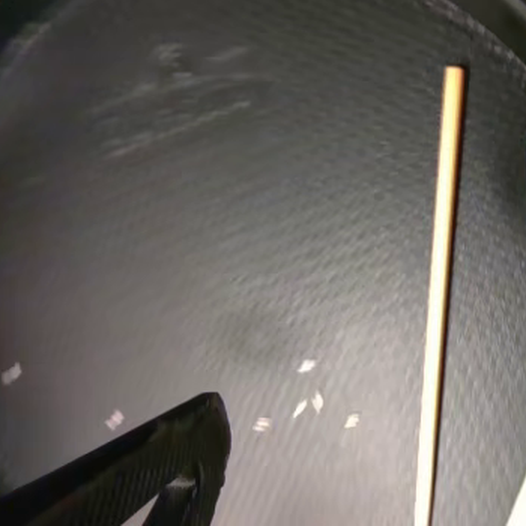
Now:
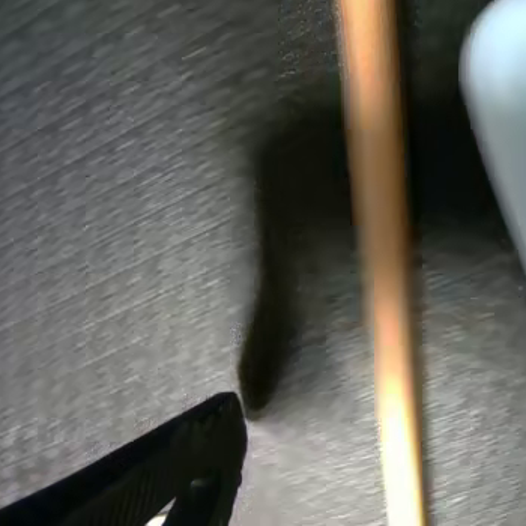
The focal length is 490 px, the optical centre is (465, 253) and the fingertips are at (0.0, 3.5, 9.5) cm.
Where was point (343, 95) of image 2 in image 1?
[437, 165]
